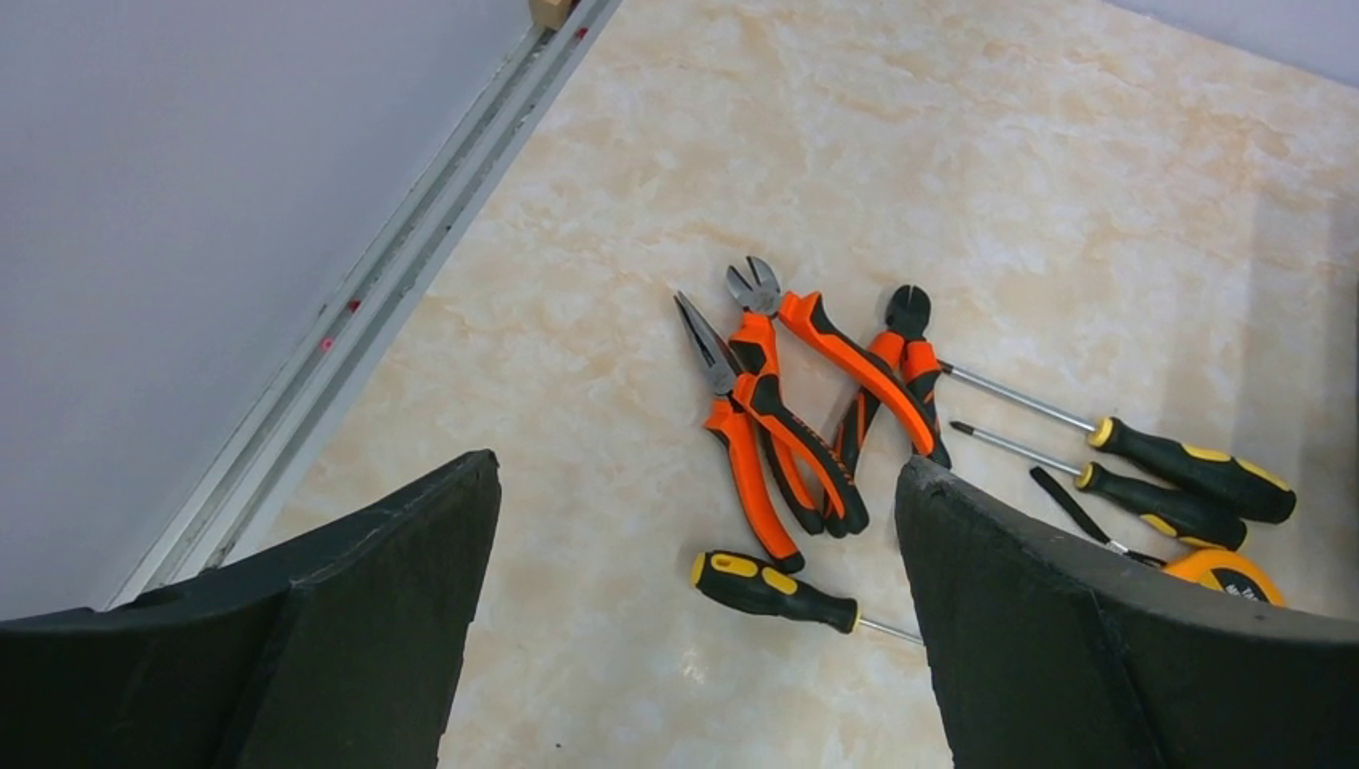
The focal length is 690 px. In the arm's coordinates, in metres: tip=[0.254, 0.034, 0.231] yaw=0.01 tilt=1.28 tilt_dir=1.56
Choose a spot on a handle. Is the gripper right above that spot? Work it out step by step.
Handle: pixel (1205, 471)
Spot straight below the gripper: (664, 594)
Gap right in the image ≈ 0.286 m
Gap up in the image ≈ 0.061 m
Image right, in the arm's axes = (cos(yaw), sin(yaw)) = (cos(0.01), sin(0.01)) = (1.000, 0.010)
Image up, in the arm's axes = (-sin(yaw), cos(yaw)) = (-0.010, 1.000)
Move = gap right × image right + gap up × image up = 0.286 × (1.000, 0.010) + 0.061 × (-0.010, 1.000) = (0.285, 0.064) m
Target = tip + move = (0.254, 0.034) + (0.285, 0.064) = (0.539, 0.098) m
Length of the move = √(0.285² + 0.064²) = 0.292 m
Lined up (within 0.02 m)? 0.292 ≥ 0.02, so no
